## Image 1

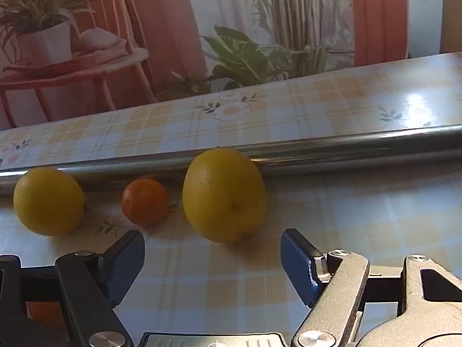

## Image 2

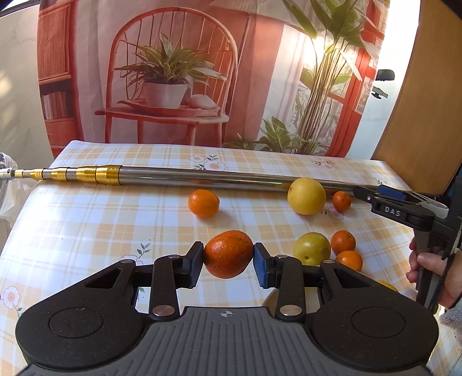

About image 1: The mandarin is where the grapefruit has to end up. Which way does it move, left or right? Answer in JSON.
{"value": "left"}

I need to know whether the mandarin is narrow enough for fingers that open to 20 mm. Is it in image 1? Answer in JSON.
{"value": false}

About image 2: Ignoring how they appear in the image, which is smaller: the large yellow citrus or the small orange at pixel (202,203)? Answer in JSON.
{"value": "small orange"}

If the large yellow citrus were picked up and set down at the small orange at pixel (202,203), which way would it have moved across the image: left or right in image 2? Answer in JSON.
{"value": "left"}

